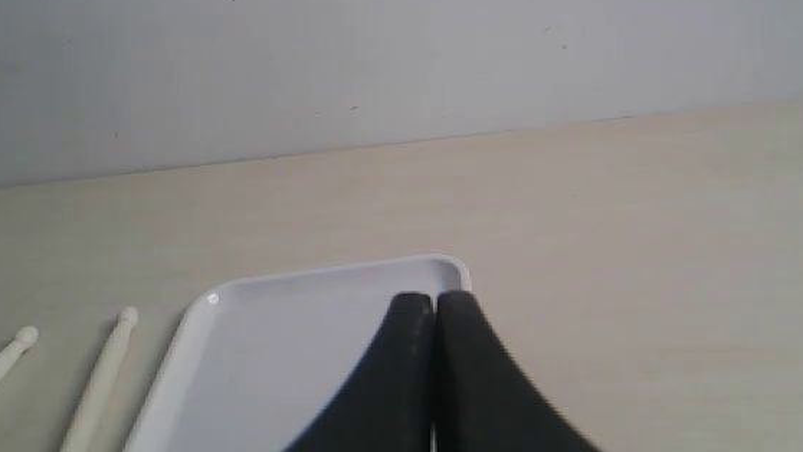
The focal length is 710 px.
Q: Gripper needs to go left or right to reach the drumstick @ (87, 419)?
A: Easy: left.
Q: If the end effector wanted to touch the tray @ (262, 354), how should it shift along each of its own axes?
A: Go 0.101 m to the left, 0.202 m down and 0.269 m forward.
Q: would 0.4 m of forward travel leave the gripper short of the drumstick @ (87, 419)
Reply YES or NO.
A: NO
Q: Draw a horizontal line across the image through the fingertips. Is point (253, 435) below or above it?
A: Point (253, 435) appears below the fingertips in the image.
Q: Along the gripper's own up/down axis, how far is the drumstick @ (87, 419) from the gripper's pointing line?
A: Around 0.216 m down, I think.
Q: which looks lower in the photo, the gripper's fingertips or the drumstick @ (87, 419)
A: In the photo, the drumstick @ (87, 419) appears lower than the gripper's fingertips.
